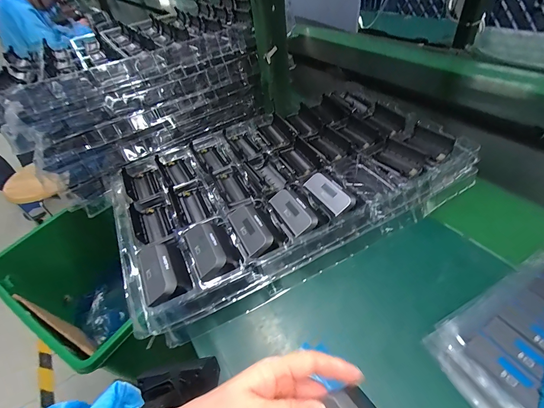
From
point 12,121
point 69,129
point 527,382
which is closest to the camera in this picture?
point 527,382

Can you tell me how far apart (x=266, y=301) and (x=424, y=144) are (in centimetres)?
34.7

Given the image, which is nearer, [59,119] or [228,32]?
[59,119]

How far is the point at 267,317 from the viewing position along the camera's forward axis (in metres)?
0.340

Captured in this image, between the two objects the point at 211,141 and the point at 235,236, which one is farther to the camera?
the point at 211,141

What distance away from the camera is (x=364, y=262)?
1.219ft

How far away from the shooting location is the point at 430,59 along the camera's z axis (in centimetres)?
90.9

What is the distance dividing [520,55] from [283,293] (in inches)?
56.71

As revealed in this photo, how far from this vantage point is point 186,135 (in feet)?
1.914

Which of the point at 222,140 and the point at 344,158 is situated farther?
the point at 222,140

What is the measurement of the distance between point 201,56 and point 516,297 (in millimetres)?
550

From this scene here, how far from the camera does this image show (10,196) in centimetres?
117.6

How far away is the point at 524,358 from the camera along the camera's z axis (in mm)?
258

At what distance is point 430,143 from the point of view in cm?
45.1

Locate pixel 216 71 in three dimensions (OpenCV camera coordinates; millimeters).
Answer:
(-104, -247, 529)

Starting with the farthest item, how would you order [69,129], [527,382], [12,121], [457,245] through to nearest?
1. [69,129]
2. [12,121]
3. [457,245]
4. [527,382]

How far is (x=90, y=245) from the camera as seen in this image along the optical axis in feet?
2.559

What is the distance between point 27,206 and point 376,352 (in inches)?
70.06

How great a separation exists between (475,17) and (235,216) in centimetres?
91.9

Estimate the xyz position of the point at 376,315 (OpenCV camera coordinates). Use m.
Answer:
(0.118, 0.125, 0.319)

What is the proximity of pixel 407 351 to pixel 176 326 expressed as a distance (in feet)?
0.806

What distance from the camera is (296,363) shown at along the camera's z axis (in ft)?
0.726

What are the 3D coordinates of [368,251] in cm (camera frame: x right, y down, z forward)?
(13.1, 6.4, 38.3)
